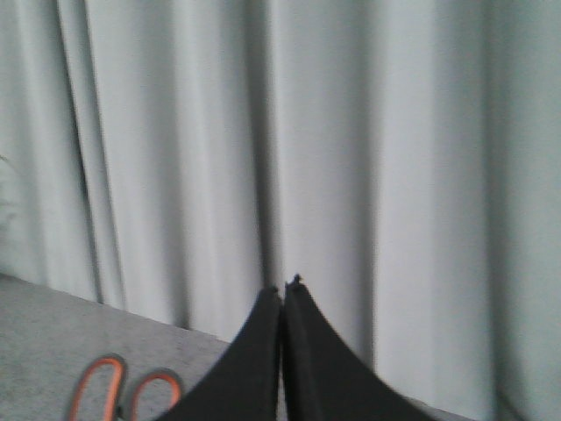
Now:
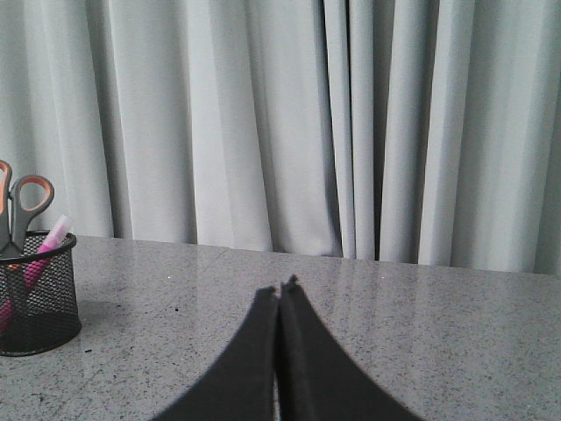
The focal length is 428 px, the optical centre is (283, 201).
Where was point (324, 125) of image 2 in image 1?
out of view
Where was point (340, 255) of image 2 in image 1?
out of view
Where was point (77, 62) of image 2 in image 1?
[229, 131]
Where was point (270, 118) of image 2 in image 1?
[509, 218]
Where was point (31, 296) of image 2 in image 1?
out of view
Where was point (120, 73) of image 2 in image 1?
[282, 148]
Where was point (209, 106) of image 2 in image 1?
[411, 201]
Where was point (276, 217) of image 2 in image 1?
[506, 368]
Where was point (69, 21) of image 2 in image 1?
[221, 79]
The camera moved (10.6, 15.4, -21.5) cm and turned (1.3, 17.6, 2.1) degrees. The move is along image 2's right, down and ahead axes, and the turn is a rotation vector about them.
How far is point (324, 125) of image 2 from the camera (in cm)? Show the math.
Match in image 1: out of view, so can't triangulate
Depth by eye ≈ 66.2 cm
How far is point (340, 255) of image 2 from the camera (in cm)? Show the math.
Match in image 1: out of view, so can't triangulate
Depth by eye ≈ 71.9 cm
